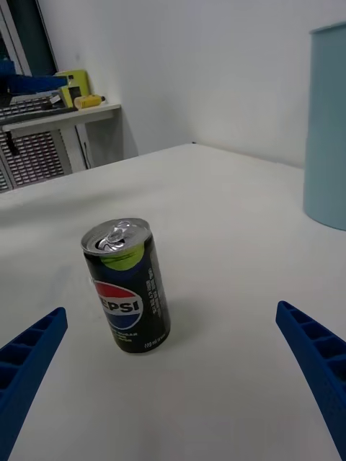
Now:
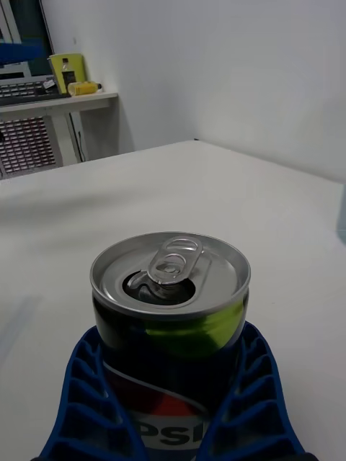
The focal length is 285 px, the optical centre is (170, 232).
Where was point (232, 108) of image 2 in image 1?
[222, 113]
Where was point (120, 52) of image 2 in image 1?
[120, 67]
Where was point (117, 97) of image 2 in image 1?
[120, 108]
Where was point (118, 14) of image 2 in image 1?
[118, 34]
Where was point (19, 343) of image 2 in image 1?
[62, 294]
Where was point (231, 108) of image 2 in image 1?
[222, 113]
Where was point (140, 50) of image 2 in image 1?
[139, 65]
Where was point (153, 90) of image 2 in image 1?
[153, 100]
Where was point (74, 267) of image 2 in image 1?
hidden
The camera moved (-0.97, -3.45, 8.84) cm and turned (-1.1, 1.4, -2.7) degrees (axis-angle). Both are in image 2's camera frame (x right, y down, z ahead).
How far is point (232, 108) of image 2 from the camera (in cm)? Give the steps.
Same point in image 1: (222, 113)
Lens distortion: small
Without the rotation = (222, 113) rotated by (1.1, -1.4, 2.7) degrees = (221, 110)
Parallax in x = 221 - 232 = -11 px
Pixels from centre = 221 - 170 = 51 px
Depth = (focal length * move right - pixels from centre * move ahead) / parallax = (285 * (-0.97) - 51 * 8.84) / (-11) = (-276.45 - 450.84) / (-11) = -727.29 / (-11) = 66.1 cm
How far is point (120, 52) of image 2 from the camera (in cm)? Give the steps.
Same point in image 1: (120, 67)
Lens distortion: small
Without the rotation = (120, 67) rotated by (1.1, -1.4, 2.7) degrees = (120, 56)
Parallax in y = 56 - 52 = 4 px, too small to triangulate
Estimated depth ~ 121.3 cm
